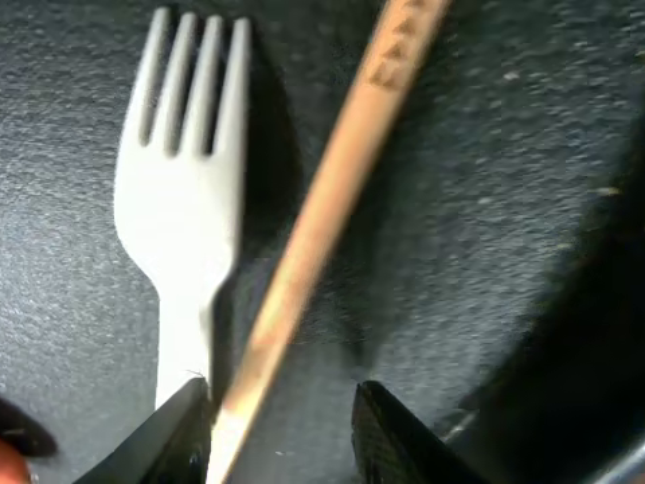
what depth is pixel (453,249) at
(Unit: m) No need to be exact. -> 0.09
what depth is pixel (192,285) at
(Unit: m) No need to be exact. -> 0.10
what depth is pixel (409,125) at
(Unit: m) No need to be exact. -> 0.08
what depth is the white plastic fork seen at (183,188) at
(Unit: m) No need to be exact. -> 0.09
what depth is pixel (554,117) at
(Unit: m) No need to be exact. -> 0.07
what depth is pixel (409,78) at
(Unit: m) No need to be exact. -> 0.07
